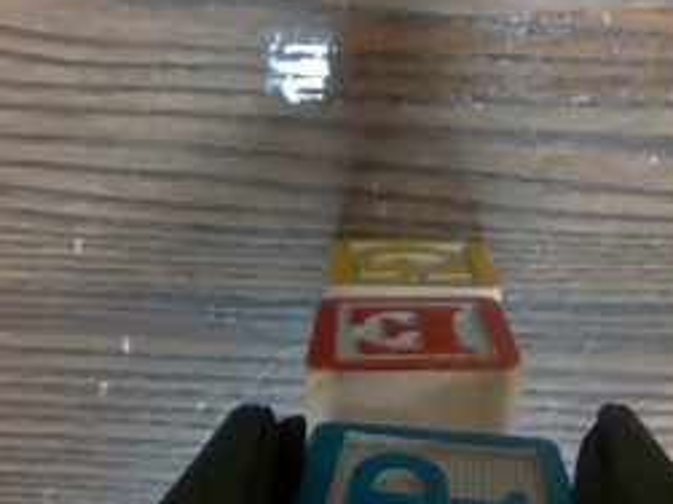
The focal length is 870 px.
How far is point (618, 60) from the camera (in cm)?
17.1
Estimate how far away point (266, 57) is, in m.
0.17
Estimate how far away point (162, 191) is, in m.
0.17
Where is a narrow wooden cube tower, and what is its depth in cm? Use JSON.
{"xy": [411, 355], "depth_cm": 12.2}
